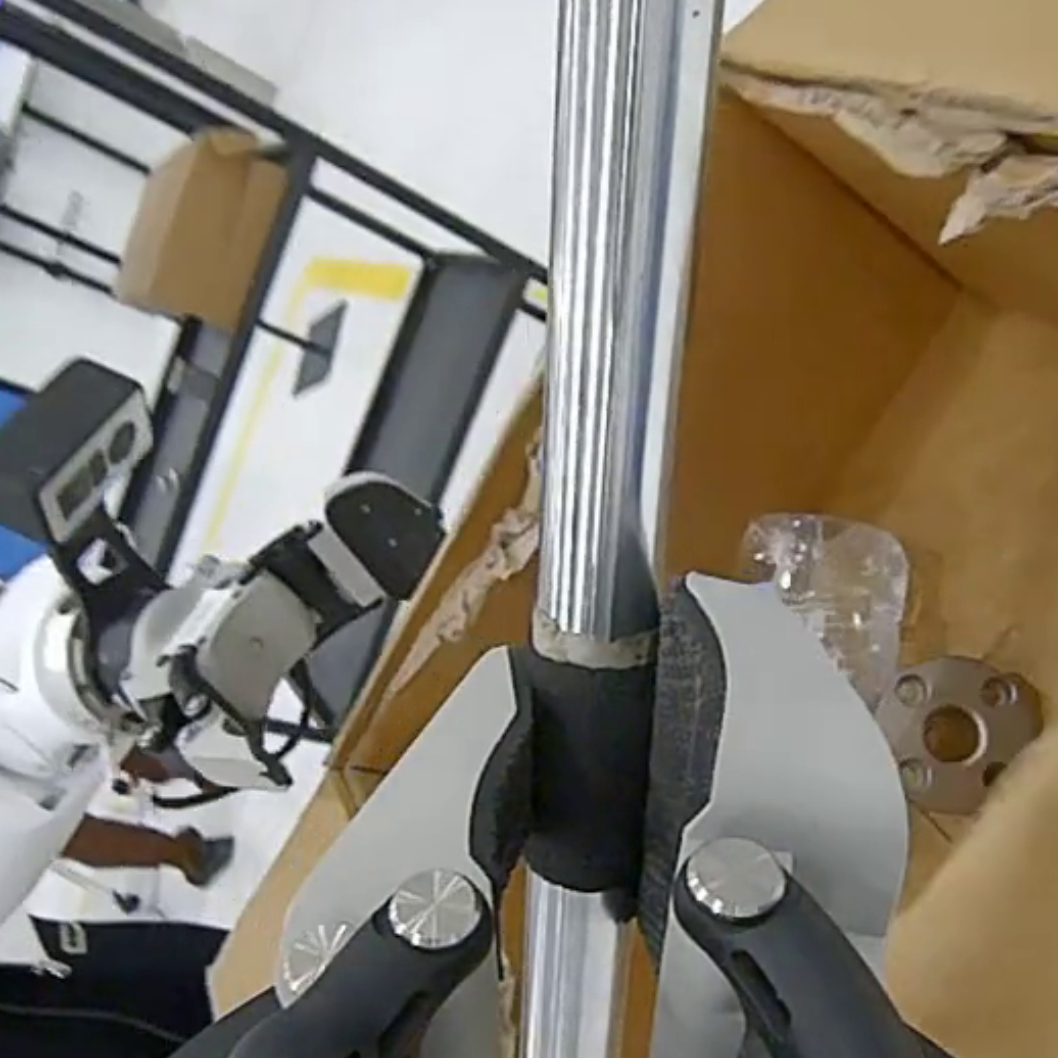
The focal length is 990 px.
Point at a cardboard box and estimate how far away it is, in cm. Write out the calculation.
Position in the image: (211, 203)
Edge pixels: (174, 316), (233, 130)
Span in the image = sqrt((233 - 174)**2 + (316 - 130)**2) = 195 px
Actual span ~ 23.2 cm
Depth = focal length * actual span / span in the image = 990 * 23.2 / 195 = 117.8 cm
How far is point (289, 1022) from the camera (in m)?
0.07
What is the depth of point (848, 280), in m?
0.38
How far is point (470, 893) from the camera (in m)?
0.09
